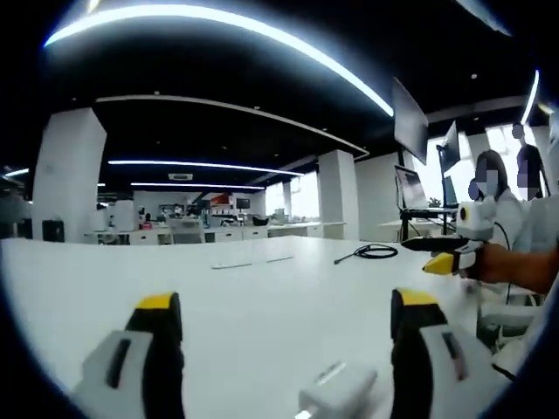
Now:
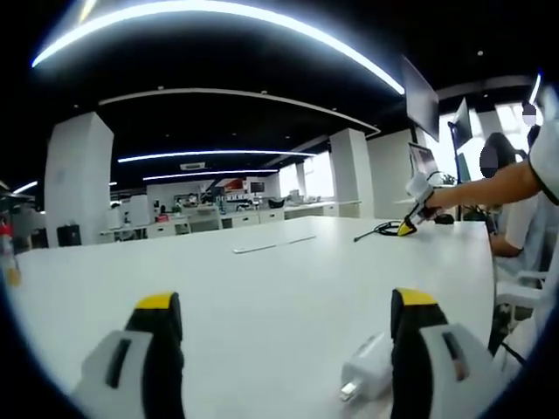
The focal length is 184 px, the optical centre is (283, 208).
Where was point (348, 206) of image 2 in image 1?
[332, 227]
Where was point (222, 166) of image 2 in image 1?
[209, 179]
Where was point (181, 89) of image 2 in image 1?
[176, 97]
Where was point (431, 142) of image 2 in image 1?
[419, 165]
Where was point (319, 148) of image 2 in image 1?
[307, 168]
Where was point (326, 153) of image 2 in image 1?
[313, 173]
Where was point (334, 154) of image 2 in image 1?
[322, 174]
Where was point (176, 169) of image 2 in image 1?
[164, 178]
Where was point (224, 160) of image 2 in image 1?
[212, 173]
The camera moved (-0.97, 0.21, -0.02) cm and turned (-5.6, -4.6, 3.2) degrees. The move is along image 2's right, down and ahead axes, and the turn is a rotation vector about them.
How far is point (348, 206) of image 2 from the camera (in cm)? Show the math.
Match in image 1: (332, 227)
Lens distortion: small
Corrected for the turn = (332, 227) rotated by (5.6, 4.6, -3.2) degrees = (348, 206)
Parallax in x = 348 - 348 = 0 px, too small to triangulate
Estimated depth ~ 418.4 cm
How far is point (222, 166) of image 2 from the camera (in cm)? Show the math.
Match in image 1: (209, 179)
Lens distortion: small
Corrected for the turn = (209, 179) rotated by (5.6, 4.6, -3.2) degrees = (222, 165)
Parallax in y = 165 - 166 = -1 px, too small to triangulate
Estimated depth ~ 600.7 cm
